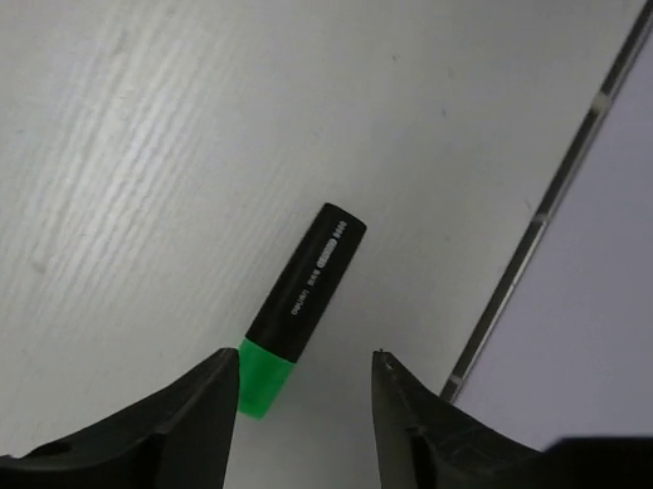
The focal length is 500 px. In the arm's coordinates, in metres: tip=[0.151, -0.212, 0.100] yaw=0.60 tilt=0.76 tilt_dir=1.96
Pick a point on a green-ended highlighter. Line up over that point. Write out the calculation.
Green-ended highlighter: at (273, 345)
Spot straight below the gripper: (277, 319)
Error right in the picture: about -0.002 m
Error up in the picture: about -0.012 m
Picture right, in the arm's axes = (cos(yaw), sin(yaw)) = (cos(0.60), sin(0.60)) = (0.825, 0.565)
Picture up, in the arm's axes = (-sin(yaw), cos(yaw)) = (-0.565, 0.825)
Move = error right * picture right + error up * picture up = -0.002 * (0.825, 0.565) + (-0.012) * (-0.565, 0.825) = (0.005, -0.011) m
Target = tip + move = (0.151, -0.212) + (0.005, -0.011) = (0.156, -0.223) m
Distance to move = sqrt(0.005^2 + (-0.011)^2) = 0.012 m
Lined up already (within 0.02 m)? 0.012 < 0.02, so yes
